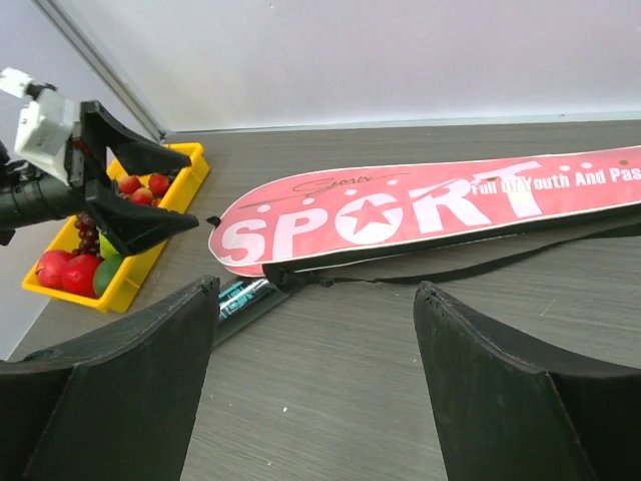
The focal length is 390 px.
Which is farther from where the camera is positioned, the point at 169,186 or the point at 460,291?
the point at 169,186

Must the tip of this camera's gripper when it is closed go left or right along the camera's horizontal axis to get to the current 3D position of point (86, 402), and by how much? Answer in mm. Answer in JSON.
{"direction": "left", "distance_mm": 38}

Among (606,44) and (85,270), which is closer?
(606,44)

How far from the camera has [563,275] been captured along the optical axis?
465mm

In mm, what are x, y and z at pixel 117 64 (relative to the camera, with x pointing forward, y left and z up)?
(878, 462, 397)

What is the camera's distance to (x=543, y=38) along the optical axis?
533 mm

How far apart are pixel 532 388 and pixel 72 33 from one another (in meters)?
1.041

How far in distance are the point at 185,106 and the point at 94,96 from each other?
20.2 cm

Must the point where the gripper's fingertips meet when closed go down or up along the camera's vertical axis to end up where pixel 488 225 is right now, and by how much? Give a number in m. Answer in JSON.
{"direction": "up", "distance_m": 0.035}

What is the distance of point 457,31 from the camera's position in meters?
0.564

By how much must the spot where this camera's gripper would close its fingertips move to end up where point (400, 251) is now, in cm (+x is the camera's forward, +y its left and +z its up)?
(33.6, -9.9, 0.5)

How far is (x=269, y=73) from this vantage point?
749 mm

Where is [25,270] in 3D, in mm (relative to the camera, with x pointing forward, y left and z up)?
(787, 602, -61)

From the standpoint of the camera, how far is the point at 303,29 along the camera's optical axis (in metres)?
0.646

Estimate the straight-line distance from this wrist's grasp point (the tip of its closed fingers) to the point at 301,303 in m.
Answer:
0.427

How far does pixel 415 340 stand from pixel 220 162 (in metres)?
0.566

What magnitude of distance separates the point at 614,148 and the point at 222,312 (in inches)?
22.96

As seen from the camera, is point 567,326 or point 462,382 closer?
point 462,382

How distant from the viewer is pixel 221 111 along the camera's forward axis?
888 mm

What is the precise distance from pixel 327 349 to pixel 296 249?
0.453 feet

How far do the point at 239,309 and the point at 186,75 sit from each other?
558mm

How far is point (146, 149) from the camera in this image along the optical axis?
0.449 m

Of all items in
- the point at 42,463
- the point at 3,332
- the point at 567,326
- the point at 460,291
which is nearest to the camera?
the point at 42,463

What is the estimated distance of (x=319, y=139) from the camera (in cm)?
76.6

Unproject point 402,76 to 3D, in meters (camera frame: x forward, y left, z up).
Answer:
(0.656, -0.134, 0.275)

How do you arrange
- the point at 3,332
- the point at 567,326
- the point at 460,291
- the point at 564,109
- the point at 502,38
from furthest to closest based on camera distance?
the point at 3,332 > the point at 564,109 > the point at 502,38 > the point at 460,291 > the point at 567,326

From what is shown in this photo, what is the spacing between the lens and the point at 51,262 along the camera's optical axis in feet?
2.355
